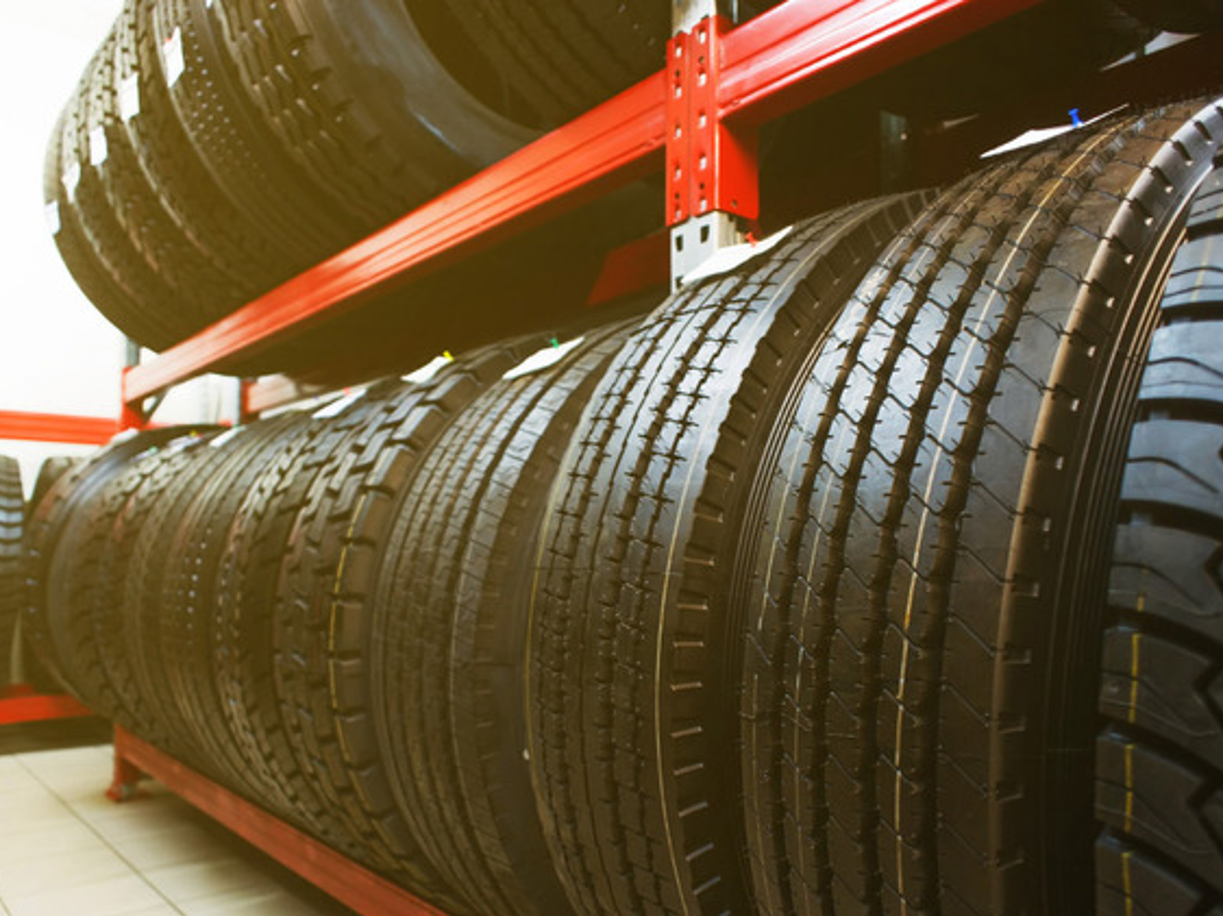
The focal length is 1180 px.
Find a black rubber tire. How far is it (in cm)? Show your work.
Pixel: (479, 651)
Edges: (473, 906), (499, 384)
Size in the image = sqrt((499 - 473)^2 + (906 - 384)^2) = 523 px
True size: about 82.5 cm
Depth = focal length * true size / size in the image = 1180 * 82.5 / 523 = 186.1 cm
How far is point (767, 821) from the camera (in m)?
1.31
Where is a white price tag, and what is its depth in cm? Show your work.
Pixel: (734, 257)
Edges: (682, 281), (793, 229)
Size in the image = sqrt((793 - 682)^2 + (281 - 229)^2) = 123 px
True size: about 17.8 cm
Depth = focal length * true size / size in the image = 1180 * 17.8 / 123 = 170.8 cm
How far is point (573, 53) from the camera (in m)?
2.14
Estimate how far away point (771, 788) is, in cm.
130.2
